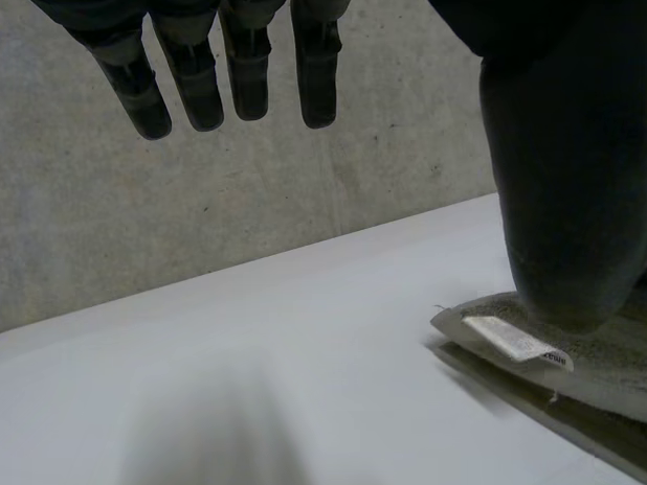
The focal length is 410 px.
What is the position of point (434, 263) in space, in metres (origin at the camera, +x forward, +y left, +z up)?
(0.489, -0.133, -0.026)

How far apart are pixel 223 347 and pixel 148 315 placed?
176 millimetres

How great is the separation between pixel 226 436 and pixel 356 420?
79mm

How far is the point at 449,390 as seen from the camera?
0.253 metres

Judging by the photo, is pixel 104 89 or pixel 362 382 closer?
pixel 362 382

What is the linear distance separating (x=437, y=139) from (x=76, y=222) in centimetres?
60.9

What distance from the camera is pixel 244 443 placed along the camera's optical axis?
239 millimetres

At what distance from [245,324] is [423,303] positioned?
6.89 inches

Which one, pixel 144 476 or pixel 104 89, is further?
pixel 104 89

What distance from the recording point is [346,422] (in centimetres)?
24.2

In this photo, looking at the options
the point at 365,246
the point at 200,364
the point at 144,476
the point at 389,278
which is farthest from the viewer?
the point at 365,246

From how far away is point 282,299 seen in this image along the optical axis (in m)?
0.466

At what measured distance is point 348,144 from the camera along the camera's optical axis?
27.60 inches

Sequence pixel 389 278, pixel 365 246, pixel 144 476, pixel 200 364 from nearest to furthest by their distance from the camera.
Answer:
1. pixel 144 476
2. pixel 200 364
3. pixel 389 278
4. pixel 365 246

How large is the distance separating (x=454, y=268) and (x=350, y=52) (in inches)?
16.39

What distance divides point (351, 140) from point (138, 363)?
0.489 m

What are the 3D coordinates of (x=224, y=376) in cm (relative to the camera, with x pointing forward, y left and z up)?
(31.4, 7.6, -10.3)

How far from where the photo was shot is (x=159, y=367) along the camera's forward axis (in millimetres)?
348

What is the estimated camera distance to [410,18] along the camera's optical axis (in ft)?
2.296

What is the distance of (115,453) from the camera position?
24.9 centimetres

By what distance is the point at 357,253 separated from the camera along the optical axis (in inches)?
23.52

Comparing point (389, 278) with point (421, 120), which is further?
point (421, 120)

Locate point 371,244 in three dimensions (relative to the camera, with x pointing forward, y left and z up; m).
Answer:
(0.629, -0.073, -0.002)
